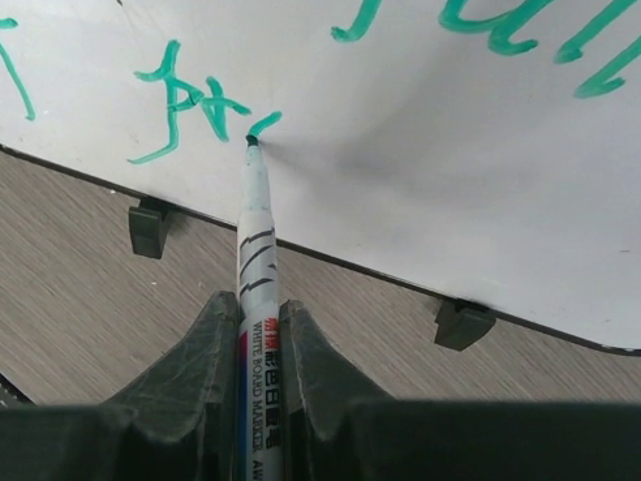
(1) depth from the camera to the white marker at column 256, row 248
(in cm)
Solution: Approximately 14.1 centimeters
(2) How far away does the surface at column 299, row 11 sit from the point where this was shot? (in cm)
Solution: Approximately 12.3 centimeters
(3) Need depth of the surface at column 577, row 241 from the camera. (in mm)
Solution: Approximately 174 millimeters
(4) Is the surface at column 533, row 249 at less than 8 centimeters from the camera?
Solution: Nope
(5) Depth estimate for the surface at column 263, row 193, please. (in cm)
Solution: Approximately 15.4 centimeters
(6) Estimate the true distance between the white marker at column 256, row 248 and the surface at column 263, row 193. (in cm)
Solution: Approximately 2.0 centimeters
